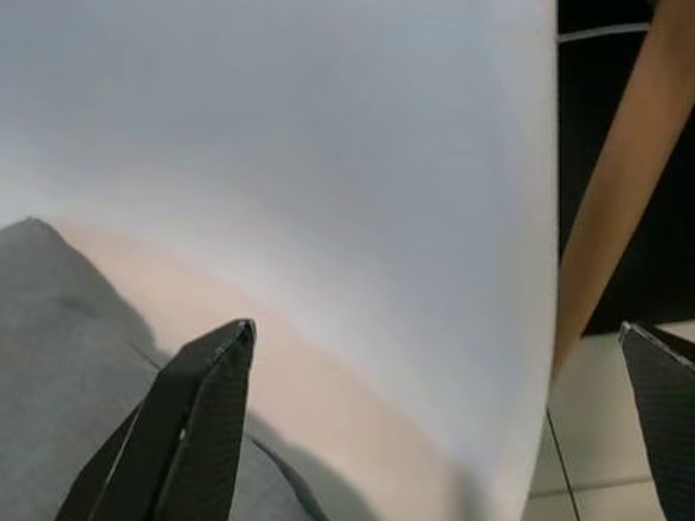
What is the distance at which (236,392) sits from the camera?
10.0cm

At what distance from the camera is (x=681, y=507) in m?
0.09

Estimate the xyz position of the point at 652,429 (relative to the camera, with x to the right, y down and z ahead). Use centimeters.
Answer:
(5.0, 2.8, 10.0)

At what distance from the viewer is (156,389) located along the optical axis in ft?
0.29

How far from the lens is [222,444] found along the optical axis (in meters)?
0.09

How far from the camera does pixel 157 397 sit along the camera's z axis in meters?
0.09

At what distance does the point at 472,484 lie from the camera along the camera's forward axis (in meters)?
0.32

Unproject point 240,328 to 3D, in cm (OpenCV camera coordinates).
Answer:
(-1.8, 1.1, 10.6)

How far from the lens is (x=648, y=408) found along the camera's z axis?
10.1 centimetres

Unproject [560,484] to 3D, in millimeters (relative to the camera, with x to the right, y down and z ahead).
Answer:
(238, 250, 681)

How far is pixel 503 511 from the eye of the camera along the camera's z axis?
0.30 m

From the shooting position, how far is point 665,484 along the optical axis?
0.09m
